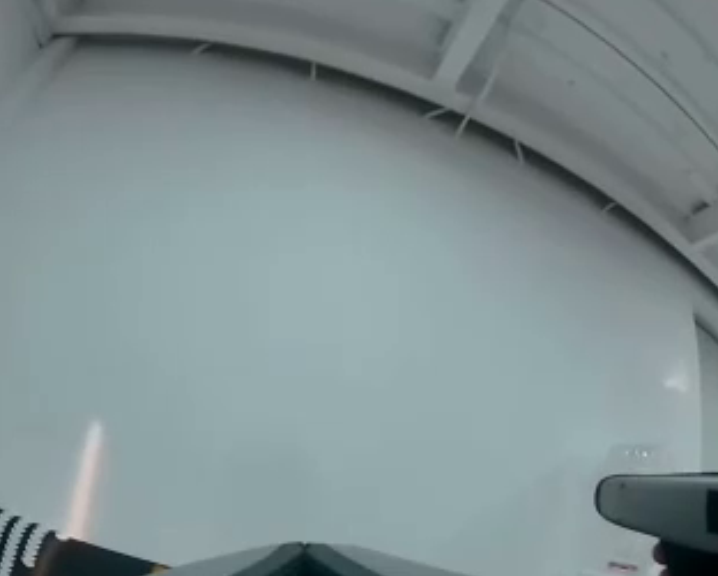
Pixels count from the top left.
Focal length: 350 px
Prompt: what depth is point (x=311, y=65) at
a. 78 centimetres
b. 167 centimetres
Response: b

Prompt: Which object lies further away from the lens, point (x=431, y=344) or point (x=70, y=408)?
a. point (x=70, y=408)
b. point (x=431, y=344)
Response: b

Prompt: Depth to point (x=279, y=243), please.
a. 57 centimetres
b. 122 centimetres
Response: b

Prompt: Along the optical axis, what's the offset from point (x=226, y=411) to point (x=77, y=81)?
a. 80 centimetres
b. 36 centimetres
c. 24 centimetres
d. 53 centimetres
Response: b

Prompt: Tell me the distance from the viewpoint to point (x=182, y=385).
a. 50 centimetres
b. 92 centimetres
Response: b

